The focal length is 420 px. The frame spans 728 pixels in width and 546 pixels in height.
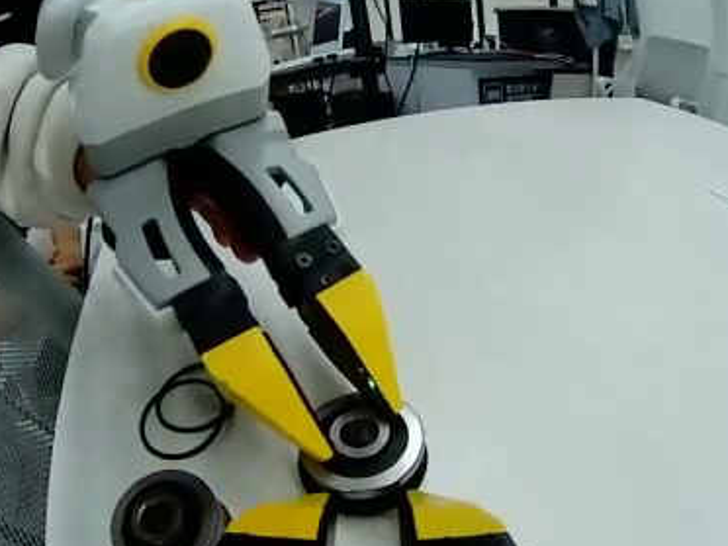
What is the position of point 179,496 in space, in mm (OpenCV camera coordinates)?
(-60, 71, 110)

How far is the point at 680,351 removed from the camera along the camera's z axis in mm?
156

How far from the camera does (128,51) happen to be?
0.297ft

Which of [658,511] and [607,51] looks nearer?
[658,511]

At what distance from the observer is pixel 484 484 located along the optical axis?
122 mm

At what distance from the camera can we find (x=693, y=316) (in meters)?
0.17

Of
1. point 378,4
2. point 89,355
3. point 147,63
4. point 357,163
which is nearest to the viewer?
point 147,63

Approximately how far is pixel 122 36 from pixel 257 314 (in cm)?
16.4

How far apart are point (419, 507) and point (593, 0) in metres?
2.40

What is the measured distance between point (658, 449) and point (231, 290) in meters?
0.17

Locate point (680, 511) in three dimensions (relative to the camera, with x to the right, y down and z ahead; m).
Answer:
(0.110, 0.079, 0.093)

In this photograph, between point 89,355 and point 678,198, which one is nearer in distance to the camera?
point 89,355

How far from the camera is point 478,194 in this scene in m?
0.33

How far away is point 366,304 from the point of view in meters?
0.14

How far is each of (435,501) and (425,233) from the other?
0.670 ft

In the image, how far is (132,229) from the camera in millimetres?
125

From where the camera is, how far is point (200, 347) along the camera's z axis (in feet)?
0.39

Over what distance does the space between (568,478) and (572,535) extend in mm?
22

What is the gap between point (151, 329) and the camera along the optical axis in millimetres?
223

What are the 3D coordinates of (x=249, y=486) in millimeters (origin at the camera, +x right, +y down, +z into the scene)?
(-41, 76, 131)

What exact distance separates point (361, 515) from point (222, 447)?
6.4cm

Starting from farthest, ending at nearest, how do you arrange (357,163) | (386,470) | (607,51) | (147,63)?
(607,51) → (357,163) → (386,470) → (147,63)

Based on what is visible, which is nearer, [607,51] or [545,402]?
[545,402]
